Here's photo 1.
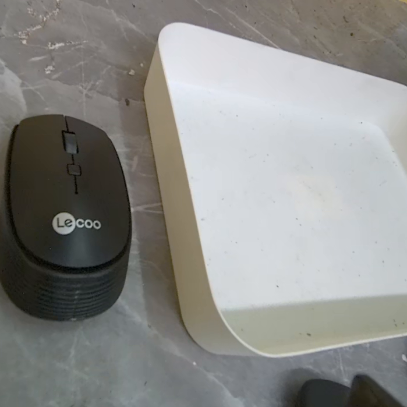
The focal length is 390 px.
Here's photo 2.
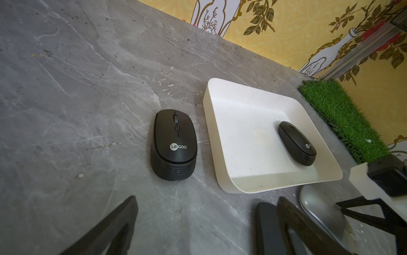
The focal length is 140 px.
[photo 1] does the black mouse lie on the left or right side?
Left
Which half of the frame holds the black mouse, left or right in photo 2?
Right
